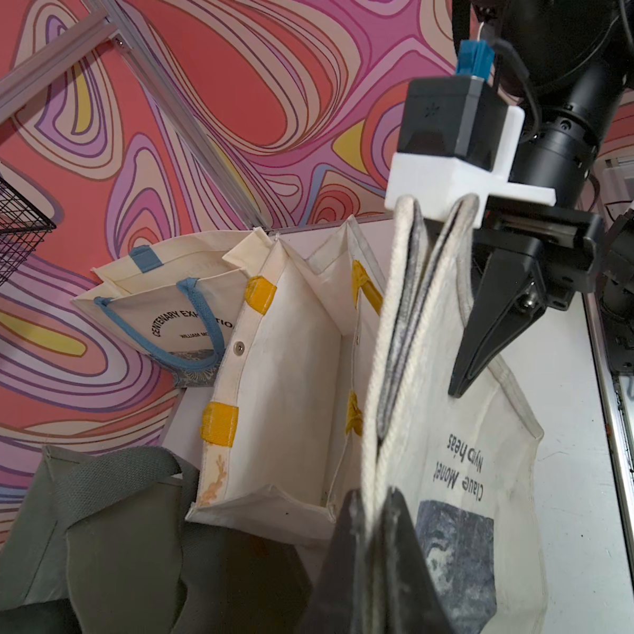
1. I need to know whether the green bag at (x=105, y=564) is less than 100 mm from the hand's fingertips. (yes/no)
No.
